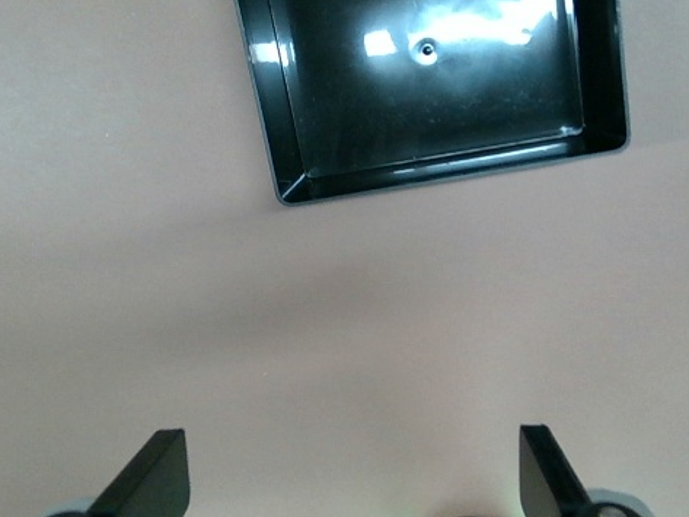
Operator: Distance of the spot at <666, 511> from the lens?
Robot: 0.684 m
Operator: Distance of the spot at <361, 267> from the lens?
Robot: 0.638 m
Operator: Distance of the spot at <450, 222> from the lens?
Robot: 0.611 m
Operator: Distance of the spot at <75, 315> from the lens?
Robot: 0.695 m
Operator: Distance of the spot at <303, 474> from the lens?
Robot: 0.726 m
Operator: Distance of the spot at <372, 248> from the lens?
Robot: 0.631 m
